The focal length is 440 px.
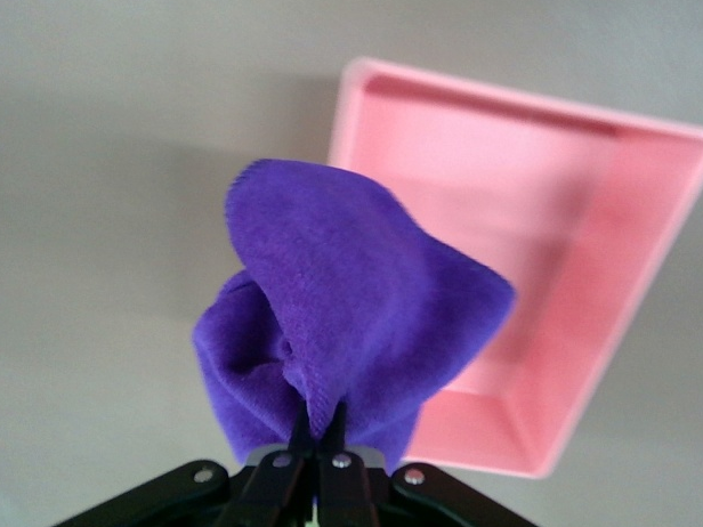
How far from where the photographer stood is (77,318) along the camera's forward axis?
18.34 inches

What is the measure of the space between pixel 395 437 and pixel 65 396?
506mm

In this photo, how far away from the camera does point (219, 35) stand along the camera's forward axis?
352 mm

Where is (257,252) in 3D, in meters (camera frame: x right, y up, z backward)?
(-0.031, 0.004, -0.146)

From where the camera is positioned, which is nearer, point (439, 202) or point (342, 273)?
point (342, 273)

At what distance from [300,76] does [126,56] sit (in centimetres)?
14.3

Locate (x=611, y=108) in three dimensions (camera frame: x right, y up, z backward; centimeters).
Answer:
(21.9, 13.1, -36.9)

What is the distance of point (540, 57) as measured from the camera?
35.4cm

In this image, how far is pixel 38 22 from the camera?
1.150 feet

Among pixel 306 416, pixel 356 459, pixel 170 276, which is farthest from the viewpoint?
pixel 170 276

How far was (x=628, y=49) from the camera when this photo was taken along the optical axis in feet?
1.15

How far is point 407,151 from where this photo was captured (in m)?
0.39

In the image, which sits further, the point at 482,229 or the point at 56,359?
the point at 56,359

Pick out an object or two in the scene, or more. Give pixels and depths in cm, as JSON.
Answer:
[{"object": "cloth", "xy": [352, 323], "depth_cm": 13.9}, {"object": "pink bin", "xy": [625, 289], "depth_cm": 33.7}]

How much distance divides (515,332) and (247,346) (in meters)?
0.37

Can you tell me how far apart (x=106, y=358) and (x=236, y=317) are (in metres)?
0.41

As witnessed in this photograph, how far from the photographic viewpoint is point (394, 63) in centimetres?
35.8

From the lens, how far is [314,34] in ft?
1.15
